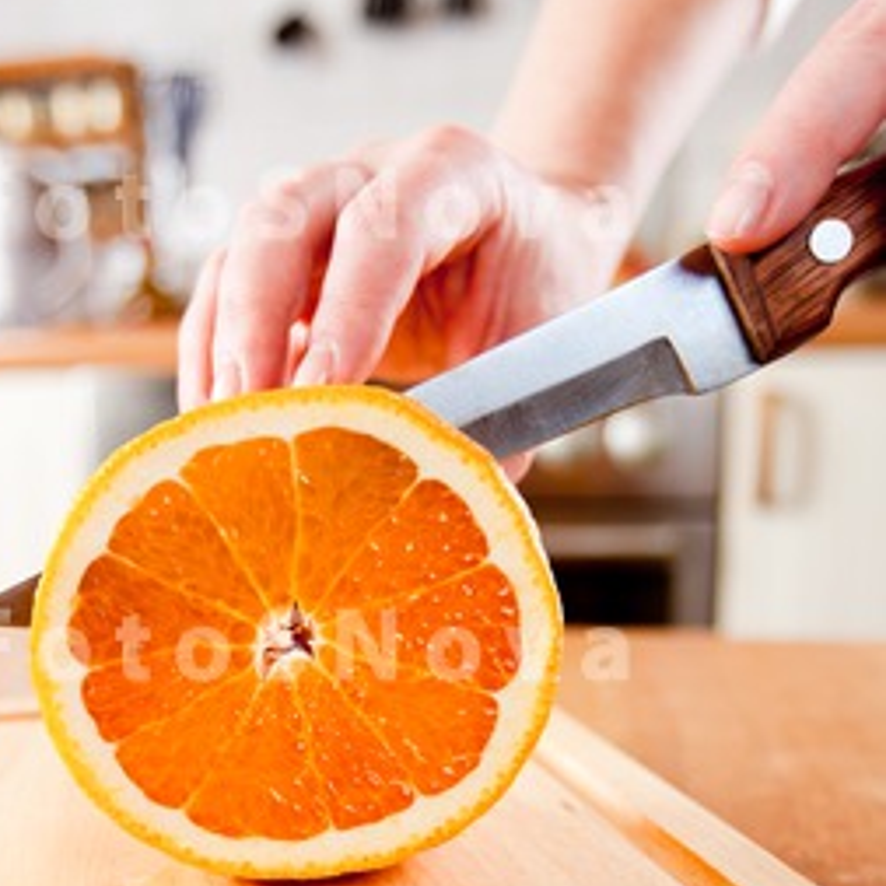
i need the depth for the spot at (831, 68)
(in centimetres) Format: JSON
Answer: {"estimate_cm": 78.3}
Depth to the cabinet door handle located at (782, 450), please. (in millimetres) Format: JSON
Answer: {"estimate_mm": 1765}
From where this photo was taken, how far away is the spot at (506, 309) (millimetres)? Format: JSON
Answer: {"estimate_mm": 984}
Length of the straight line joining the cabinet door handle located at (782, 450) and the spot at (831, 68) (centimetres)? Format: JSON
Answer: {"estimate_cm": 102.7}
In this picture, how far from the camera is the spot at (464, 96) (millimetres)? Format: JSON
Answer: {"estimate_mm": 2296}
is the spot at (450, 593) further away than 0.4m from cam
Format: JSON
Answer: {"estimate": true}
